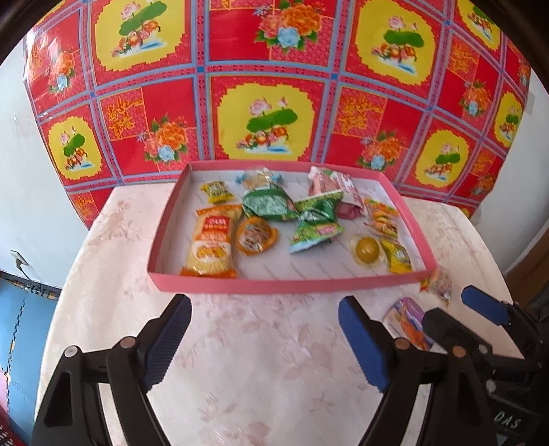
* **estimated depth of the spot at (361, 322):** 86 millimeters.
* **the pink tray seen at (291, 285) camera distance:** 170 millimeters.
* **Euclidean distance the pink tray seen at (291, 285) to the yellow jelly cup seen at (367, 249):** 96 millimeters.
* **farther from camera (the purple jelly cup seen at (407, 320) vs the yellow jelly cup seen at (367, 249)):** The yellow jelly cup.
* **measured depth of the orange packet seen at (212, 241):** 191 millimeters.
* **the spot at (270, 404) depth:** 119 millimeters.
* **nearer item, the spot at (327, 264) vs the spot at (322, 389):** The spot at (322, 389).
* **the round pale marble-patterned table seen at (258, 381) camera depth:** 132 millimeters.
